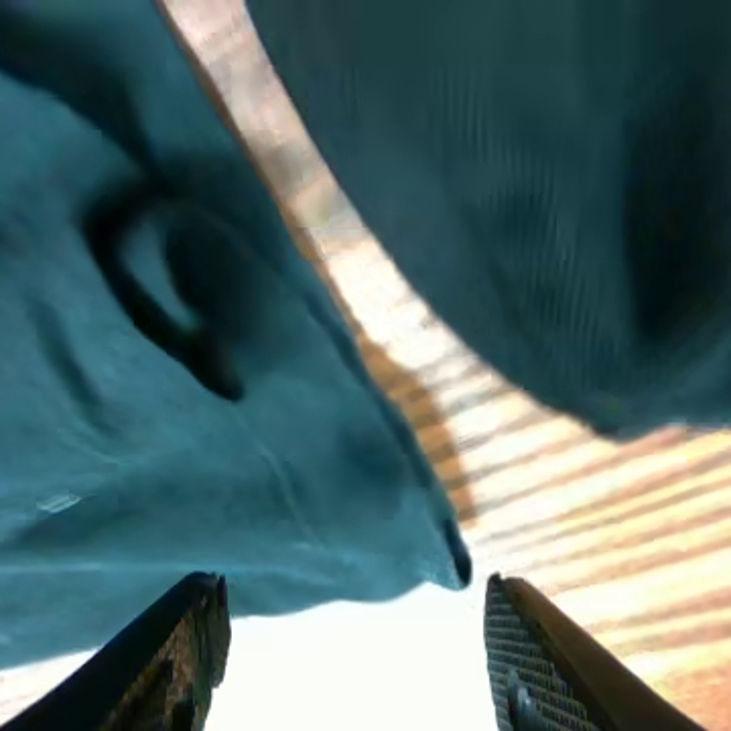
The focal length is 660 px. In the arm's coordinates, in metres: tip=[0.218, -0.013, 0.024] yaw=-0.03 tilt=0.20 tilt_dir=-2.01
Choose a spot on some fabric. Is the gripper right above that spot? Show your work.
Fabric: at (51, 413)
Where the gripper would land: (368, 460)
Offset right in the image ≈ -0.048 m
Offset up in the image ≈ 0.020 m
Image right, in the arm's axes = (cos(yaw), sin(yaw)) = (cos(-0.03), sin(-0.03)) = (1.000, -0.030)
Image up, in the arm's axes = (-sin(yaw), cos(yaw)) = (0.030, 1.000)
Move = offset right × image right + offset up × image up = -0.048 × (1.000, -0.030) + 0.020 × (0.030, 1.000) = (-0.047, 0.021) m
Goal = tip + move = (0.218, -0.013) + (-0.047, 0.021) = (0.171, 0.008) m
Length of the move = √((-0.047)² + 0.021²) = 0.051 m
Lined up (within 0.02 m)? 0.051 ≥ 0.02, so no
